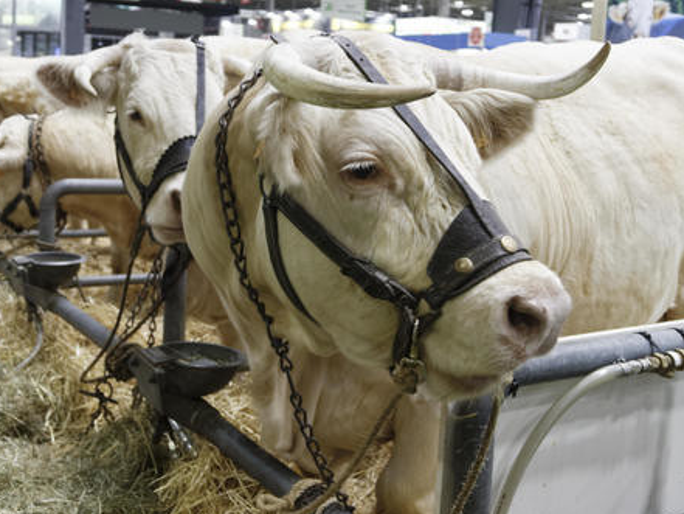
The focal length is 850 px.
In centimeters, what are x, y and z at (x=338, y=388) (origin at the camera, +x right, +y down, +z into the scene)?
(-1, 34, 224)

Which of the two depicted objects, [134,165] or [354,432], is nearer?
[354,432]

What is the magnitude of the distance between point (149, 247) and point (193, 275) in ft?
3.22

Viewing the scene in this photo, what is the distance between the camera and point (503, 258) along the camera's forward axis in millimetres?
1514

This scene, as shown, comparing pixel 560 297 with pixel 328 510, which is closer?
pixel 560 297

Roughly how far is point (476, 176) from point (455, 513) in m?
0.67

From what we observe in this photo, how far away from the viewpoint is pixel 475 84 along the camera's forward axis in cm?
202

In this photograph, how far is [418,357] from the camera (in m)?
1.60

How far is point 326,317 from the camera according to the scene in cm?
176

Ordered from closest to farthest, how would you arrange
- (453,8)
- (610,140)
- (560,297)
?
(560,297), (610,140), (453,8)

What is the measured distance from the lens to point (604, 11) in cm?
962

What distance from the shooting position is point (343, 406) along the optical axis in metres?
2.24

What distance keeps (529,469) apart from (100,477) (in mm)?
1701

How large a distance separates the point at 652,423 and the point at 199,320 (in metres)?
2.87

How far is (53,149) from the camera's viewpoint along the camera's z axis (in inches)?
180

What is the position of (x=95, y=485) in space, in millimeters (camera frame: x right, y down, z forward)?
(-782, 724, 2822)

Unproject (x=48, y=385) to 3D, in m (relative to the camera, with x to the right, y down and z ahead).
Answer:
(-1.26, 0.55, 3.81)

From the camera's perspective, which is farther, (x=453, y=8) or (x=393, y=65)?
(x=453, y=8)

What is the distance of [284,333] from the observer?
82.2 inches

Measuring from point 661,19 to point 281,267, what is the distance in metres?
8.28

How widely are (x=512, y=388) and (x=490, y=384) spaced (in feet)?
0.21

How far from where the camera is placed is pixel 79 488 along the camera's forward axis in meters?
2.82

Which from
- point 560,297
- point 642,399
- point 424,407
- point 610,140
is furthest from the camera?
point 610,140
